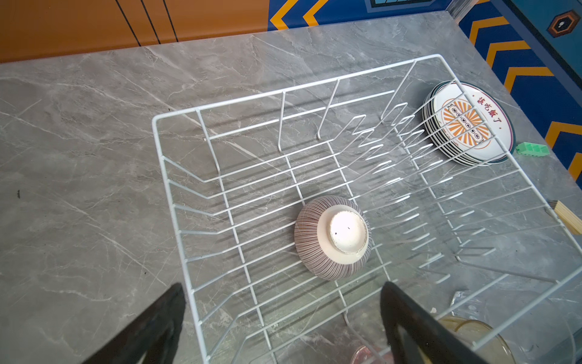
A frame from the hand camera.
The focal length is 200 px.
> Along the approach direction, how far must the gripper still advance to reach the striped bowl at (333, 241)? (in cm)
12.3cm.
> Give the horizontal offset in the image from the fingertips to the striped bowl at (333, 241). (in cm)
Right by 6.2cm.
